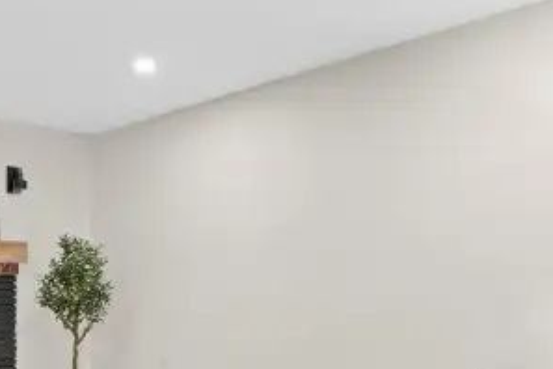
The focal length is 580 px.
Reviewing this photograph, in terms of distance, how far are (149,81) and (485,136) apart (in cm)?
184

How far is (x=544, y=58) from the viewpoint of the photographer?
273cm

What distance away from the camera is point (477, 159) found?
9.37 ft

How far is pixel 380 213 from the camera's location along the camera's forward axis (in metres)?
3.13

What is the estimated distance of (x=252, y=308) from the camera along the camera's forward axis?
140 inches

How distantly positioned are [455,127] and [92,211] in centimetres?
305

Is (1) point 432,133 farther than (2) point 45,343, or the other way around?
(2) point 45,343

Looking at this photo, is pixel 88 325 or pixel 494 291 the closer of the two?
pixel 494 291

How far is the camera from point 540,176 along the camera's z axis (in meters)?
2.67

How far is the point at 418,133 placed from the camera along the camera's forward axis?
3065mm

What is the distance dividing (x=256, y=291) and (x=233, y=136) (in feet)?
3.31

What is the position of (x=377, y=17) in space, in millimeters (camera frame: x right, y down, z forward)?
(416, -718, 2810)

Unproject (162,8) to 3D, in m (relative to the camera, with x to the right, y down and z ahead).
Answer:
(-0.50, -0.75, 2.58)

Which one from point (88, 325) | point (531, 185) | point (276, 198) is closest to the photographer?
point (531, 185)

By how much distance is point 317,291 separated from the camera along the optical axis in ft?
10.8

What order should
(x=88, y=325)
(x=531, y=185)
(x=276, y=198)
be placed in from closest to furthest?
(x=531, y=185) → (x=276, y=198) → (x=88, y=325)

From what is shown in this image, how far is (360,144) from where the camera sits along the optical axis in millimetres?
3248

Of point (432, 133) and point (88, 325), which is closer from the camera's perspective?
point (432, 133)

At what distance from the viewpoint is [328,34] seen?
298cm

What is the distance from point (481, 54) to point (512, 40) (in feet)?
0.44

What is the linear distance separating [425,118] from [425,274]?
754 millimetres

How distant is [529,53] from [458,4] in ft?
1.19

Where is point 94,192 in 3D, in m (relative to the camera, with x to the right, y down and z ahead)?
(-1.56, 0.07, 4.81)
